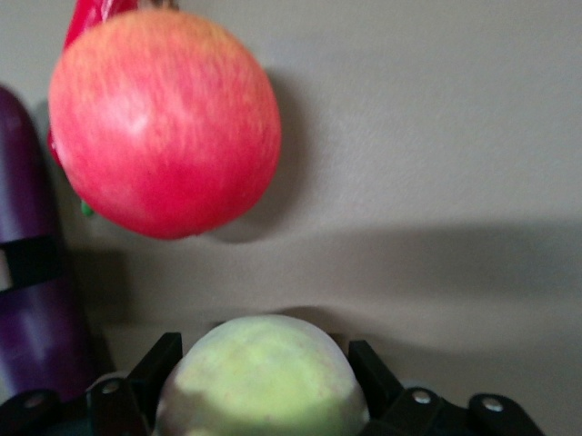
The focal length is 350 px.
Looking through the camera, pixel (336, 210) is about 155 mm away.
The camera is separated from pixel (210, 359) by 117 mm.
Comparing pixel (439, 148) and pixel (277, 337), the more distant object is pixel (439, 148).
